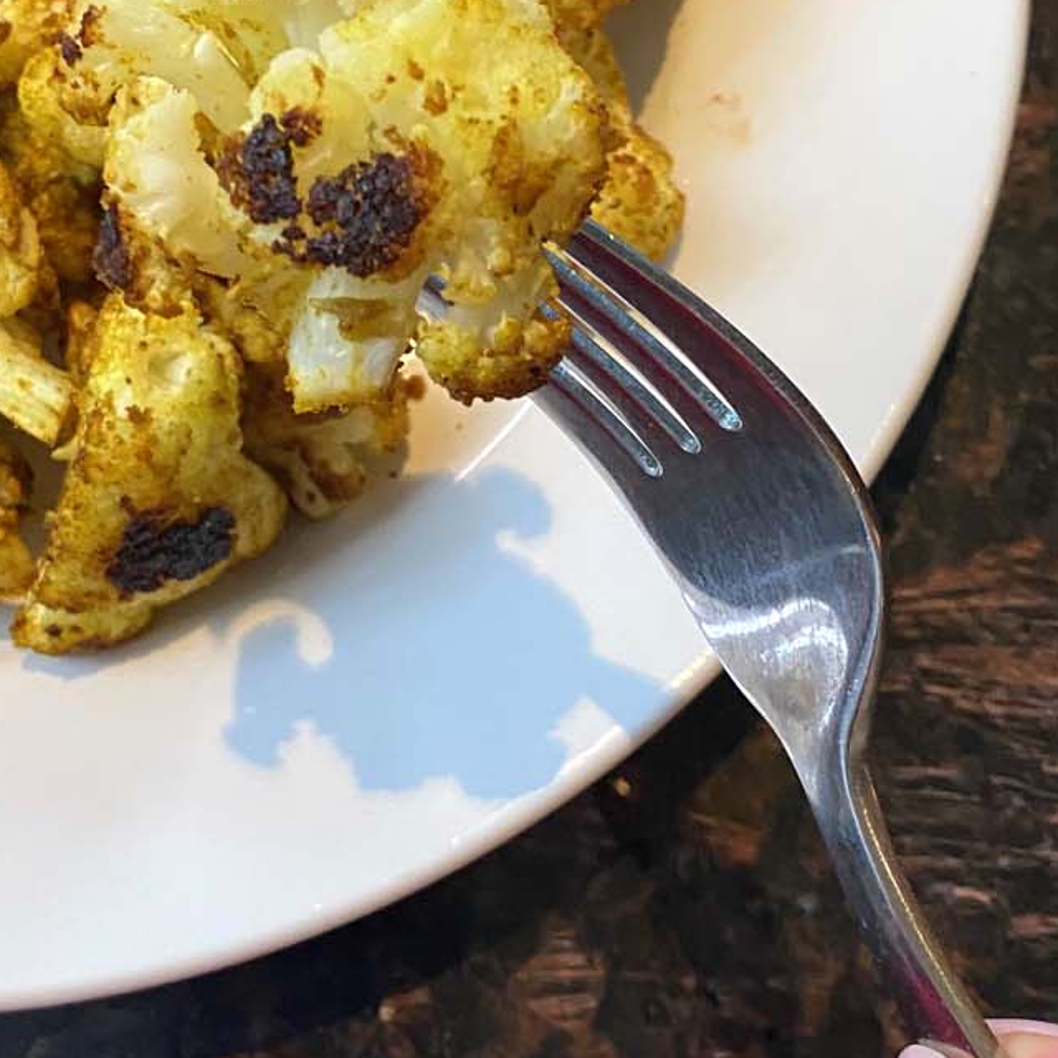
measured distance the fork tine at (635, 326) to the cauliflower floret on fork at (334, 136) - 6.2 cm
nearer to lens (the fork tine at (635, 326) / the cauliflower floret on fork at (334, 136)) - The cauliflower floret on fork
